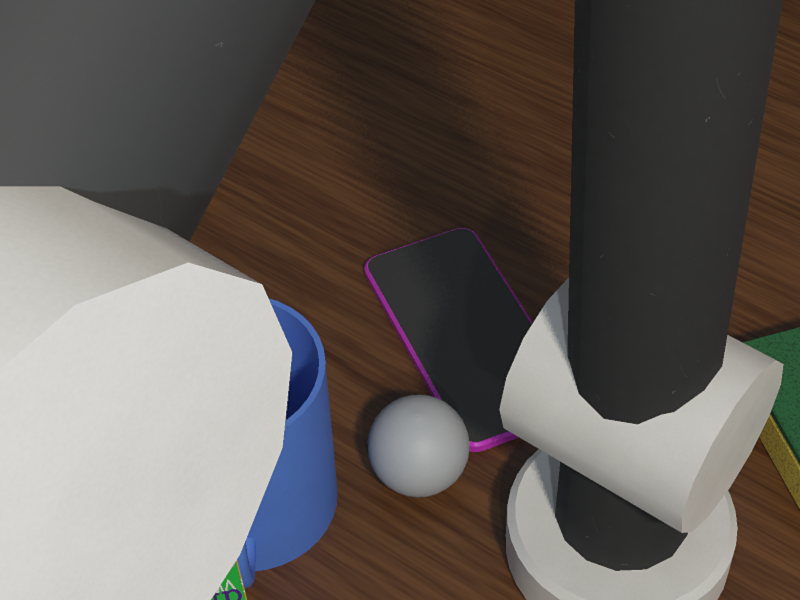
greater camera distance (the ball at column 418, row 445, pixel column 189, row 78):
the ball at column 418, row 445
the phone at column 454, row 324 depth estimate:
901 mm
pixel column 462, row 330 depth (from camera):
898 mm
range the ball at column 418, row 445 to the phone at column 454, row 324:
122 mm
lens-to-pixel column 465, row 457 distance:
814 mm
